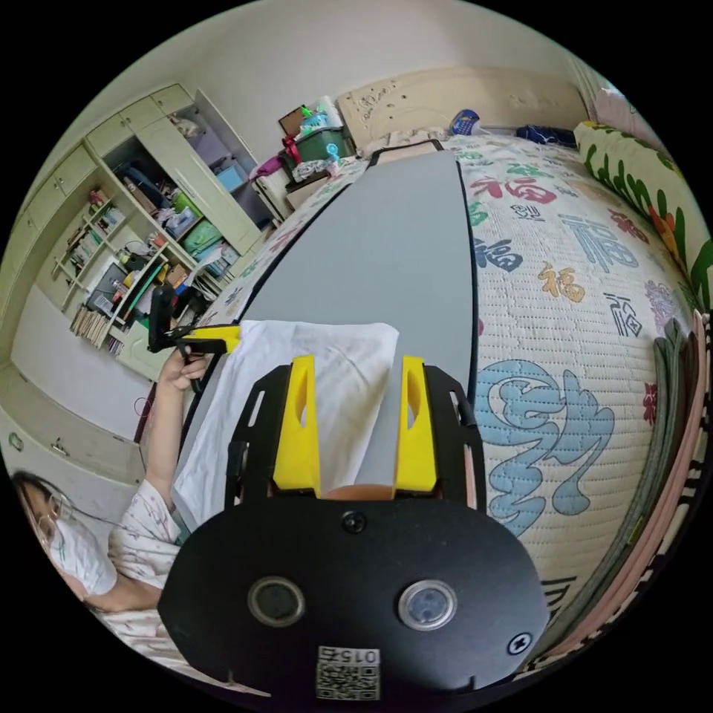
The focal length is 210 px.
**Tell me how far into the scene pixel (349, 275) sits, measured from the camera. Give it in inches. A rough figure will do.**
Approx. 16 in

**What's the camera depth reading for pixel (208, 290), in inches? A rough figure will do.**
Approx. 83 in

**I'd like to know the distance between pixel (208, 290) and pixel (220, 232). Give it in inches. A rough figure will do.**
Approx. 35 in

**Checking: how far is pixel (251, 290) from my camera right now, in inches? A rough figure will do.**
Approx. 25 in

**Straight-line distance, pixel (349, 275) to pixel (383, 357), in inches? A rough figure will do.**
Approx. 9 in

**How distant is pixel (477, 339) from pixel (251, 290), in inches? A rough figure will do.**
Approx. 26 in

